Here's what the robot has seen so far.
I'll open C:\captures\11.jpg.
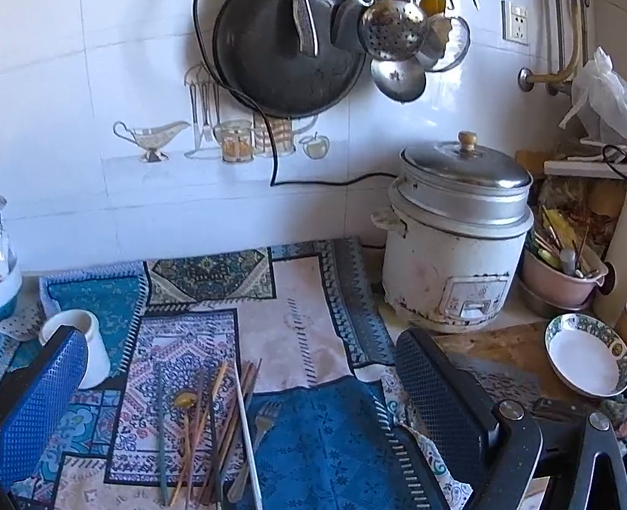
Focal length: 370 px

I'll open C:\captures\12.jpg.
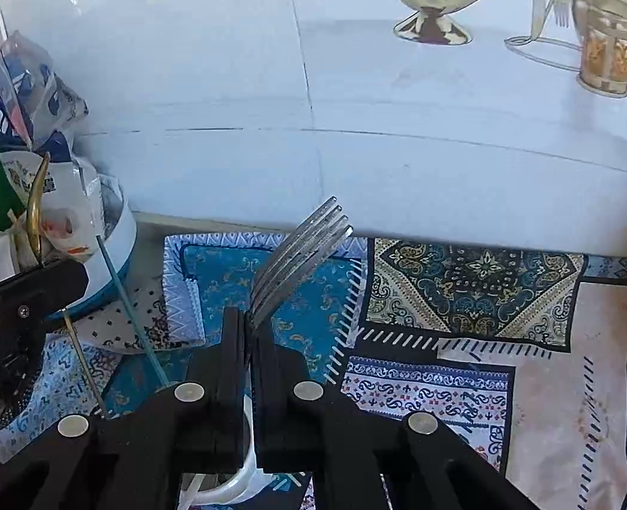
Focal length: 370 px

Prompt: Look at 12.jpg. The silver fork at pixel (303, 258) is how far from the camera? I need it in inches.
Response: 4.2

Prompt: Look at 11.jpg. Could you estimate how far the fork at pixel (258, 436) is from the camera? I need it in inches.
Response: 16.4

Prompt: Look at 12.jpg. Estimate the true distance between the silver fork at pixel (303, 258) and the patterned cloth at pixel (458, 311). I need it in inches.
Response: 12.3

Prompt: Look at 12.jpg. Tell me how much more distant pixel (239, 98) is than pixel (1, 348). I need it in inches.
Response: 8.5

